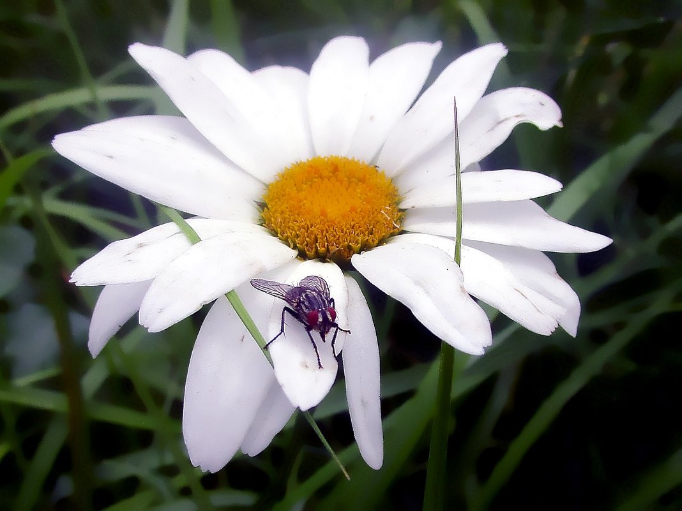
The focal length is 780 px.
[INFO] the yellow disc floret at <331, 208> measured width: 0.7 inches
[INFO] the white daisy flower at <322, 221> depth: 4.1 inches
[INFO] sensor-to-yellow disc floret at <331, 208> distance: 4.2 inches
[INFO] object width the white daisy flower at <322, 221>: 2.5 inches
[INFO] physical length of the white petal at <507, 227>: 1.0 inches
